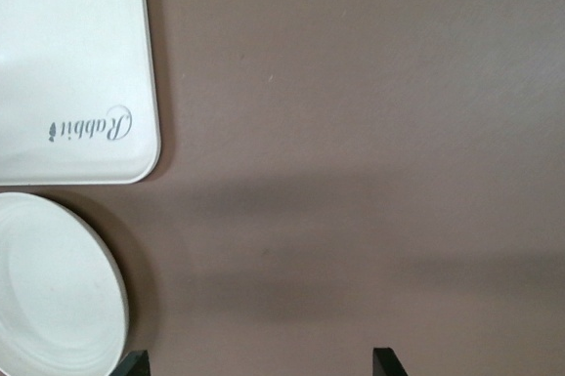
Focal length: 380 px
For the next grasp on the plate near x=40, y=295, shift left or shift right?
left
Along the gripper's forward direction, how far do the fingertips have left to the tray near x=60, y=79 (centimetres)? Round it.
17
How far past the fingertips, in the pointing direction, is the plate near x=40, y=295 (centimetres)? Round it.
20
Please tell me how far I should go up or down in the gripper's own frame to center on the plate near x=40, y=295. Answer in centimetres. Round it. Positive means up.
-4
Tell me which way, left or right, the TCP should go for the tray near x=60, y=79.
left
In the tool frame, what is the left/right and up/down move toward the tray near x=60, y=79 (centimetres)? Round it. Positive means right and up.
(-17, 16)
